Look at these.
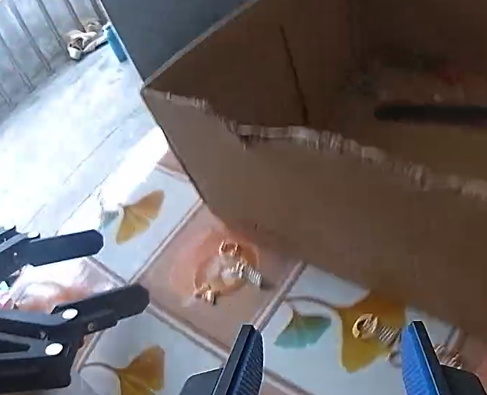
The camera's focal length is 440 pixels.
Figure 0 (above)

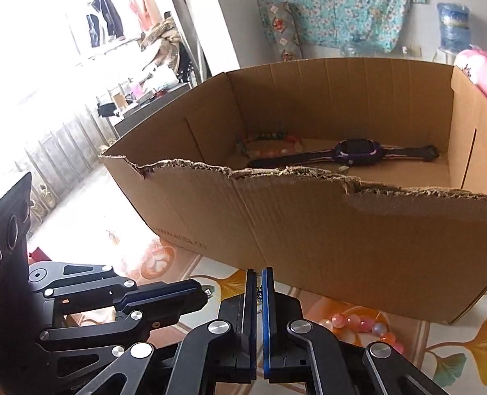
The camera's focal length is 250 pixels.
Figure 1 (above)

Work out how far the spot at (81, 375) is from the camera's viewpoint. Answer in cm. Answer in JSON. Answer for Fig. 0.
{"answer_cm": 27.9}
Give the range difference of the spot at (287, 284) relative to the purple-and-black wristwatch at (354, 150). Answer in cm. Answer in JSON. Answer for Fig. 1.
{"answer_cm": -7.8}
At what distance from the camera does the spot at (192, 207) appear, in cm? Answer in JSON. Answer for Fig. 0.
{"answer_cm": 35.0}
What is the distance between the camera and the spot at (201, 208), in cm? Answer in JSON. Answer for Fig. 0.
{"answer_cm": 34.5}
